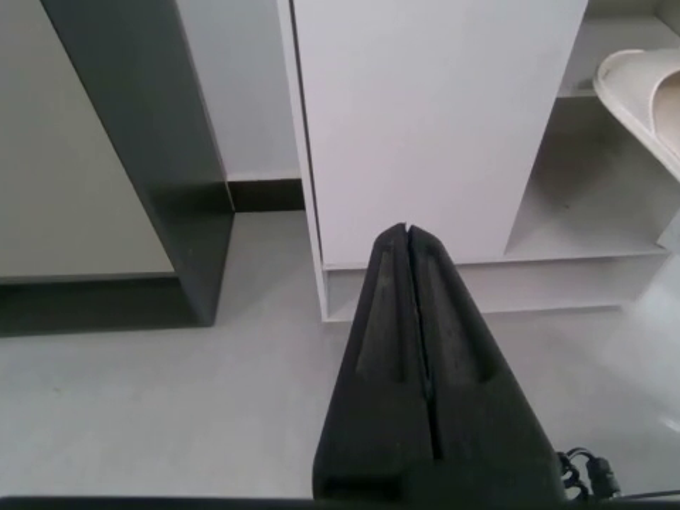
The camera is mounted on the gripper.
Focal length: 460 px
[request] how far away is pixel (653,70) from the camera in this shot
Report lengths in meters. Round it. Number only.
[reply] 0.41
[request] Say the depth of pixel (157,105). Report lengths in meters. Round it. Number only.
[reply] 0.58
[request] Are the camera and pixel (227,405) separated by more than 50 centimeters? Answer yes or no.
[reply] yes
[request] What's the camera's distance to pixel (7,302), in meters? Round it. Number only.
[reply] 0.74
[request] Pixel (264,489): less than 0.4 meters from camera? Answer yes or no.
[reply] no
